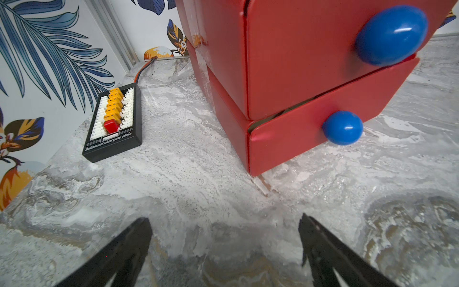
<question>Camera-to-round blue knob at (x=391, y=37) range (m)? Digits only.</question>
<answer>0.091</answer>
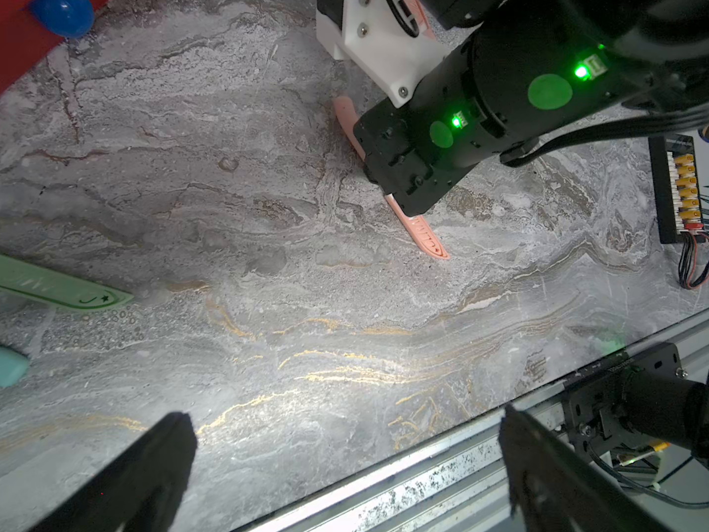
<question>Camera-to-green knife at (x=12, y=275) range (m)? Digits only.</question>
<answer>0.202</answer>
